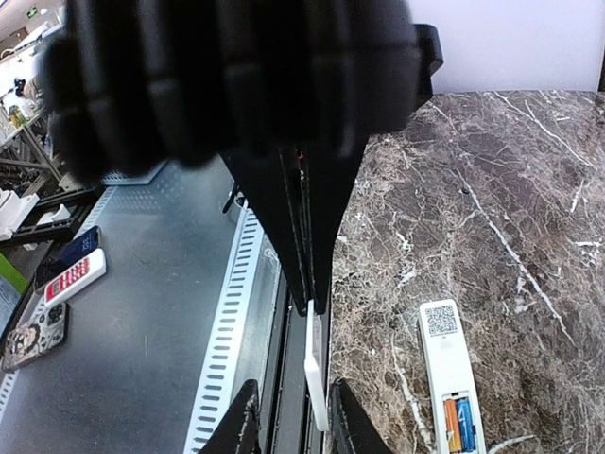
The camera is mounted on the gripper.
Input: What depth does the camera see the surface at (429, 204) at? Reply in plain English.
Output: Somewhere near 0.381 m.
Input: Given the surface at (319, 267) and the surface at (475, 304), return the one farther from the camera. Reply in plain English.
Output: The surface at (475, 304) is deeper.
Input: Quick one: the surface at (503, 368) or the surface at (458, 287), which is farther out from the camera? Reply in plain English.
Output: I'd go with the surface at (458, 287).
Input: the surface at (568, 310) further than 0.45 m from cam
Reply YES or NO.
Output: NO.
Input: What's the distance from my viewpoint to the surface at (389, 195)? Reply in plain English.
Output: The surface at (389, 195) sits about 0.410 m away.
